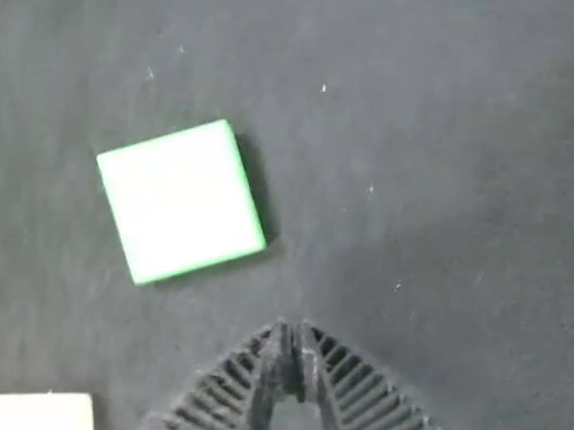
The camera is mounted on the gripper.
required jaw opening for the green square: 1.4 in
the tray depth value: 5.8 in
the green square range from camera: 5.4 in
